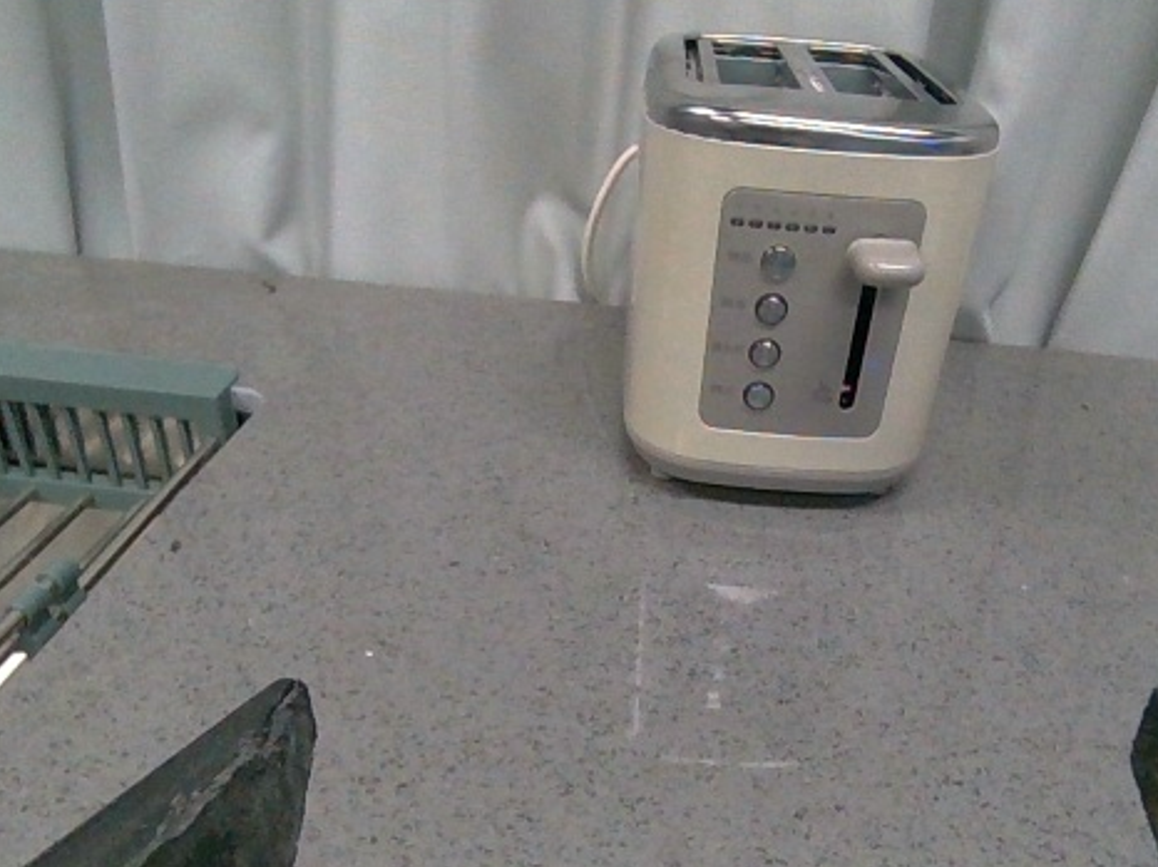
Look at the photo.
the toaster at (813, 172) width = 14 cm
